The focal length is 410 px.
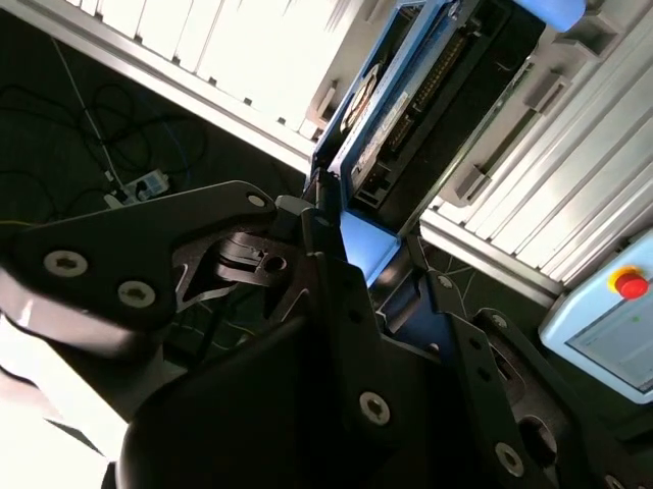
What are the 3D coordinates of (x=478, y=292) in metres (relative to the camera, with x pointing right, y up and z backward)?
(0.591, -0.195, -1.553)

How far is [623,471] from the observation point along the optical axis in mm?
85

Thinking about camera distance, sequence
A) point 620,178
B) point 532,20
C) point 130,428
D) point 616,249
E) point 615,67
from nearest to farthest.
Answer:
1. point 130,428
2. point 532,20
3. point 615,67
4. point 620,178
5. point 616,249

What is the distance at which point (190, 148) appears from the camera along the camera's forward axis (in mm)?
1299

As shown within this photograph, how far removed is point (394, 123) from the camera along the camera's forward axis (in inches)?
5.17

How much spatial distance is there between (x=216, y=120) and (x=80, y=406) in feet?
1.313

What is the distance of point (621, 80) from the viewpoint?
390 mm

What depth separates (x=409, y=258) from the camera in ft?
0.426

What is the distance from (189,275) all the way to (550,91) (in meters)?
0.393

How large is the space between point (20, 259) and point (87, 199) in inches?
60.65

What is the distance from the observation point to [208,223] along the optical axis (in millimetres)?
93

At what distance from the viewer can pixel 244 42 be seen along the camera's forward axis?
389 millimetres

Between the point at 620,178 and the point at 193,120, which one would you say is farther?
the point at 193,120

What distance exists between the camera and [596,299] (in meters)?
0.472

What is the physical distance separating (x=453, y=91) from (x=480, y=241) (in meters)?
0.395

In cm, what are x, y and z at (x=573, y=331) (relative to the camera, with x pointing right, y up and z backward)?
(31.0, -11.1, -49.7)

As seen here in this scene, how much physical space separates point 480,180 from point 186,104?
1.033 feet

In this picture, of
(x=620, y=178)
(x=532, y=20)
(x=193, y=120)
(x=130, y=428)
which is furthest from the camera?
(x=193, y=120)

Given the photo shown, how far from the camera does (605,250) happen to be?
18.88 inches

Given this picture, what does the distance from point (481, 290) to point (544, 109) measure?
4.182ft

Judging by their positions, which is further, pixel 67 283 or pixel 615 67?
pixel 615 67

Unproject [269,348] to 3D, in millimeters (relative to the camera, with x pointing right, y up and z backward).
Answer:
(-10, -20, -76)

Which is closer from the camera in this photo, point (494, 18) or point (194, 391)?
point (194, 391)
